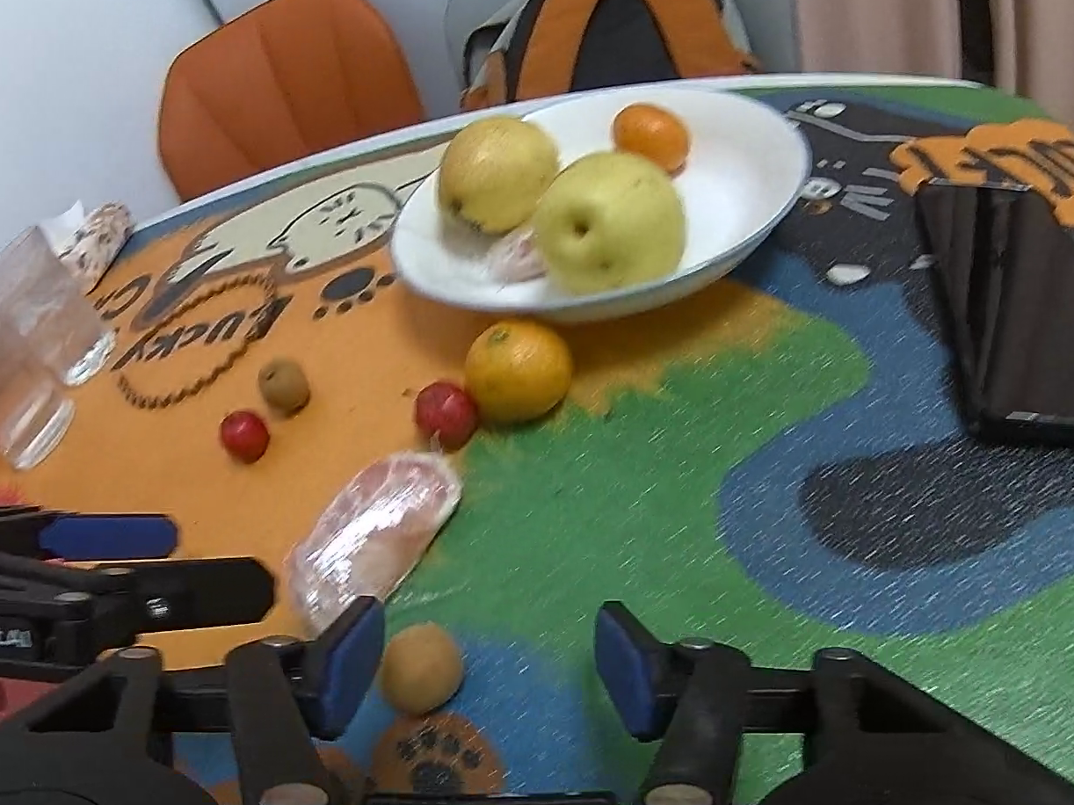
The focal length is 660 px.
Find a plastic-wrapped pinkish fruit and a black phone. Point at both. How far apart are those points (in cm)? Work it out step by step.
Plastic-wrapped pinkish fruit: pixel (379, 526), depth ~ 23.0 cm
Black phone: pixel (1042, 372), depth ~ 16.9 cm
Difference across the image ~ 24.2 cm
Depth difference = 23.0 - 16.9 = 6.1 cm
Total distance = sqrt(difference across the image**2 + depth difference**2) = sqrt(24.2**2 + 6.1**2) = 25.0 cm
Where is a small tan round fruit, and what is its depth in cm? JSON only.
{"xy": [423, 665], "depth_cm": 18.7}
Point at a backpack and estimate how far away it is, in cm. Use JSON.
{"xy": [633, 15], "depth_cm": 60.3}
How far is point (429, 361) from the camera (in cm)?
30.7
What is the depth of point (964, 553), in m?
0.161
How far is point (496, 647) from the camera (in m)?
0.204
